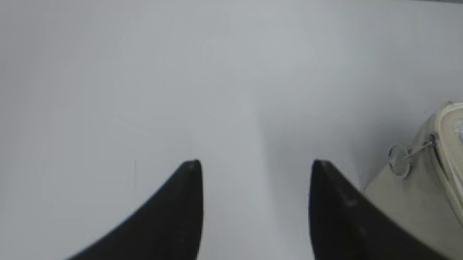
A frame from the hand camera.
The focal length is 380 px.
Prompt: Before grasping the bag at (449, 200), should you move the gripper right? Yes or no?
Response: Yes.

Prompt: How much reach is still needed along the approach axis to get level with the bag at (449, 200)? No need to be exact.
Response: 13 cm.

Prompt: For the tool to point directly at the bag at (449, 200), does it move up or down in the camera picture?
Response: Down.

